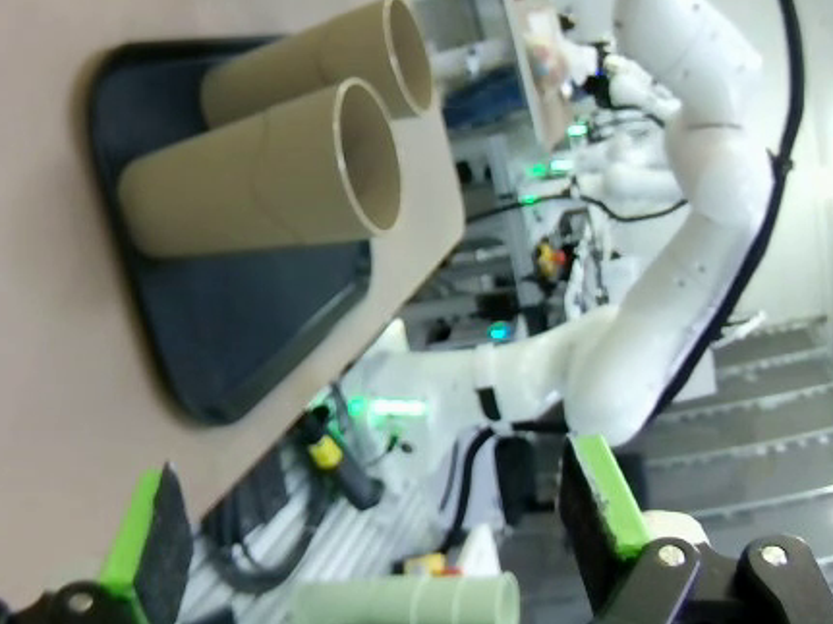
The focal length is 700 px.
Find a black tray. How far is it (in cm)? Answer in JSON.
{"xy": [232, 319], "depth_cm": 50.6}
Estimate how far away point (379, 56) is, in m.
0.439
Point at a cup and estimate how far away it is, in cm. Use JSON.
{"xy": [306, 170], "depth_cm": 34.5}
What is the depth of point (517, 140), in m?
2.460
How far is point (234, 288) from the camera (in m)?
0.512
